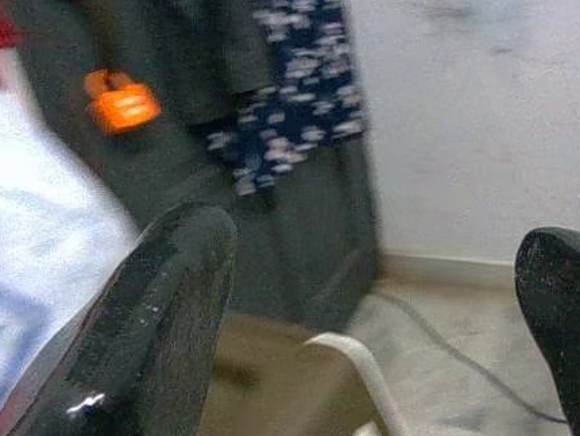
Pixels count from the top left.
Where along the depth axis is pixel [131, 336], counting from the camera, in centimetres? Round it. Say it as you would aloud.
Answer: six centimetres
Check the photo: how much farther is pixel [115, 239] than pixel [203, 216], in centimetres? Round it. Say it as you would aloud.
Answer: twenty-four centimetres
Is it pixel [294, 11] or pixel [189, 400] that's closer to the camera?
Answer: pixel [189, 400]
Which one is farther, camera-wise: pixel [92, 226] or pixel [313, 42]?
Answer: pixel [313, 42]
